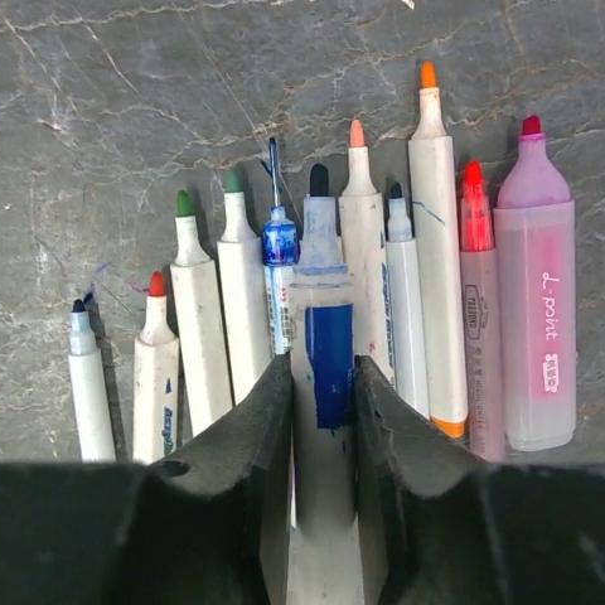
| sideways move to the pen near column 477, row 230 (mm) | right by 44 |
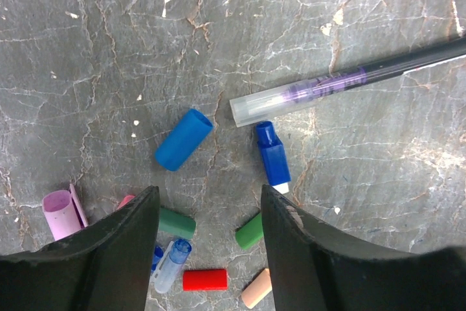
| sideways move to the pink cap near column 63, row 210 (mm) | left by 77 |
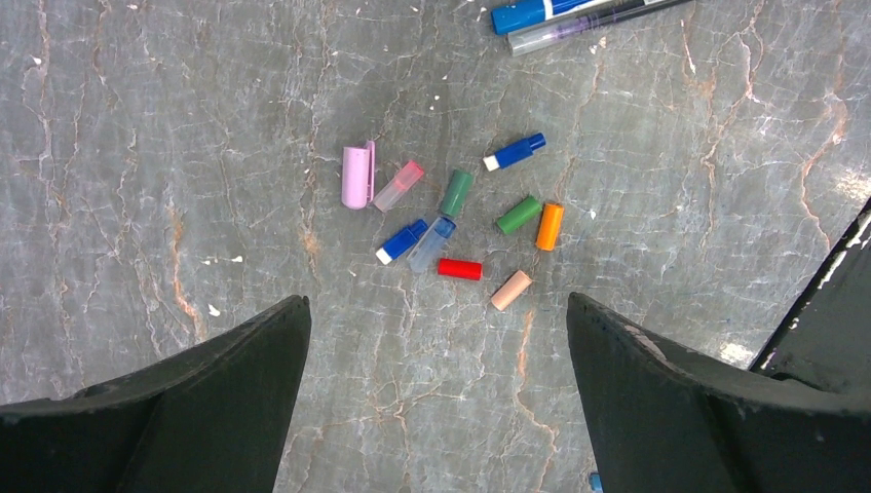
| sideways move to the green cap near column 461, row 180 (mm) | right by 16 |
